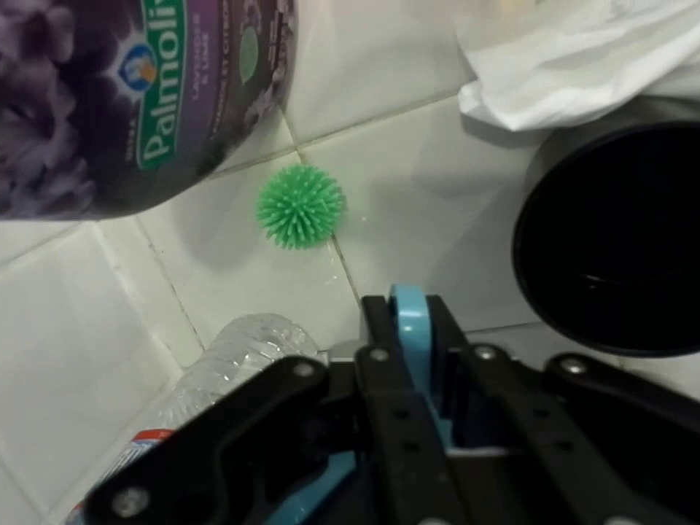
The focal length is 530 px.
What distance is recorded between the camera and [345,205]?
257 millimetres

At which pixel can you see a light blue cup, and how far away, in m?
(413, 324), 0.152 m

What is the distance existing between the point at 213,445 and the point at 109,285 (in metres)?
0.246

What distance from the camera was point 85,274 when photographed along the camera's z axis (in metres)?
0.296

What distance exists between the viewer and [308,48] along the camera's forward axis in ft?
0.755

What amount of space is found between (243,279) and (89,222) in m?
0.101

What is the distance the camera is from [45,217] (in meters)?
0.140

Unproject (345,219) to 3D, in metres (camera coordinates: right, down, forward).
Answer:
(-0.002, -0.021, 0.260)

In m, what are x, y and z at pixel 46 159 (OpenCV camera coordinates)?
(-0.070, -0.024, 0.119)

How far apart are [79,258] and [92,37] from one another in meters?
0.206

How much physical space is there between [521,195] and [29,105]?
0.185 meters

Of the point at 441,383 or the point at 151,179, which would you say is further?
the point at 151,179

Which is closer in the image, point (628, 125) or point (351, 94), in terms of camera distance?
point (628, 125)

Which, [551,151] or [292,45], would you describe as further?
[292,45]

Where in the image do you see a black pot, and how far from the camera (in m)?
[647, 240], 0.212 m

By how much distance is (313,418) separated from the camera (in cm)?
11.7

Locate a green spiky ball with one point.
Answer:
(300, 205)

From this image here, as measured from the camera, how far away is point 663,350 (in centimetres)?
18.1

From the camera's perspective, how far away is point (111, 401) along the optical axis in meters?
0.295

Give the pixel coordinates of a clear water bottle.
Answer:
(246,356)

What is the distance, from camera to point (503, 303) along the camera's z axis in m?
0.256
